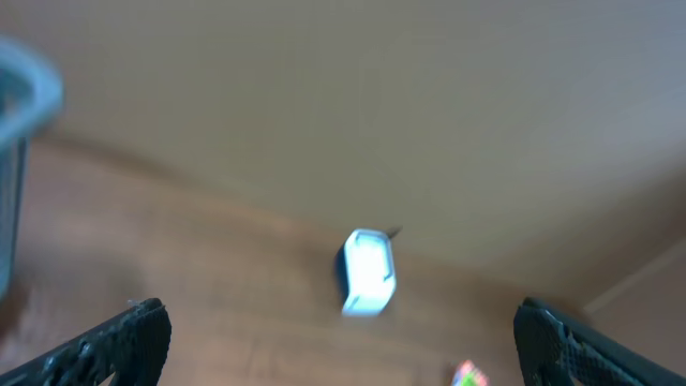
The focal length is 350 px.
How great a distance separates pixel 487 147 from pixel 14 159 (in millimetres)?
656

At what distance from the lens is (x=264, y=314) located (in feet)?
1.758

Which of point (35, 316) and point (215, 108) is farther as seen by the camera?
point (215, 108)

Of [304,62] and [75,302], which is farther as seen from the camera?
[304,62]

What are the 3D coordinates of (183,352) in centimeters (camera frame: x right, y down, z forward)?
(-20.8, 20.4, 44.5)

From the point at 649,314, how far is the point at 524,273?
310mm

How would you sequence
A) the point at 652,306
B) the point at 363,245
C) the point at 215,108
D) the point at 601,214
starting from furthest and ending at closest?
the point at 652,306, the point at 601,214, the point at 363,245, the point at 215,108

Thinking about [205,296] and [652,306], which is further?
[652,306]

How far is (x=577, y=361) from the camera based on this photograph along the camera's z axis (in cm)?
7.1

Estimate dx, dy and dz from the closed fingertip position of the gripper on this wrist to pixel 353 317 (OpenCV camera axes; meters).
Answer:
(0.015, 0.183, 0.513)

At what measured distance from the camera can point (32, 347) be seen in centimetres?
38.1

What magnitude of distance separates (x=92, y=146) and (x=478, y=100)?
677 mm

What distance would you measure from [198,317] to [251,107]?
334 mm

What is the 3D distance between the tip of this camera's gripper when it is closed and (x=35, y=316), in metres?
0.487

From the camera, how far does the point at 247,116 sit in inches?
23.12

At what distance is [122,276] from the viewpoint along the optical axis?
483mm

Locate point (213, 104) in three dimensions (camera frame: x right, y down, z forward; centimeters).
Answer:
(-21.5, -14.7, 57.0)

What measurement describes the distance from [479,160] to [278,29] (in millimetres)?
429

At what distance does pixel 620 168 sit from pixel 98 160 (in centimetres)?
100.3

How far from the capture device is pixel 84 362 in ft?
0.214

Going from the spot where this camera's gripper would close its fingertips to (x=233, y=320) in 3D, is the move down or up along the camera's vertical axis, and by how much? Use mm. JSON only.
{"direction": "down", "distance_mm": 151}

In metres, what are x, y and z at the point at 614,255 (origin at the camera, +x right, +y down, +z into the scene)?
(0.689, 0.158, 0.879)

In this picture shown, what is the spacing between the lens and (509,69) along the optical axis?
21.87 inches

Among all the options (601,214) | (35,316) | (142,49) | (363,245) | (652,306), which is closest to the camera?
(35,316)

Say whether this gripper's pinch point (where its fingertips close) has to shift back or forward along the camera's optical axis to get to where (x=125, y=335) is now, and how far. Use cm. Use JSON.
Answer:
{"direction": "back", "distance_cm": 1.9}

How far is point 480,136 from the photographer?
63.4cm

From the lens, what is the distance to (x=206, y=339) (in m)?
0.470
